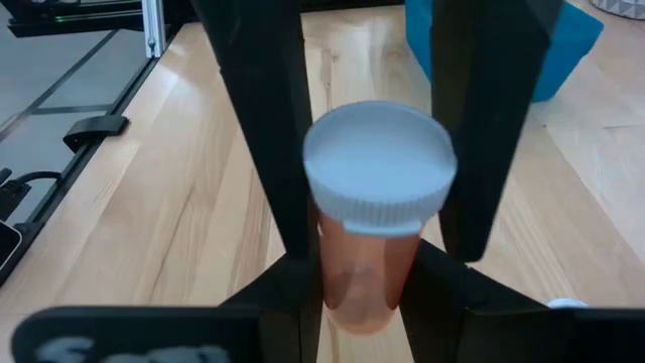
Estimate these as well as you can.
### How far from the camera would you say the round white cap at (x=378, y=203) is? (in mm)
Around 49 millimeters.

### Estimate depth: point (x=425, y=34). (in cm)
Maybe 32.9 centimeters.

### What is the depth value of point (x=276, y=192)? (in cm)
Roughly 6.1 centimeters.

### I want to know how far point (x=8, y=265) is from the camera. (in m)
Depth: 0.225 meters.

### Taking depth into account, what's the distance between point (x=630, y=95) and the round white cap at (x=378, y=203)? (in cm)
I'd say 38.8 centimeters.

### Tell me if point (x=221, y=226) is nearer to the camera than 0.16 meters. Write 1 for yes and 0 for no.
0

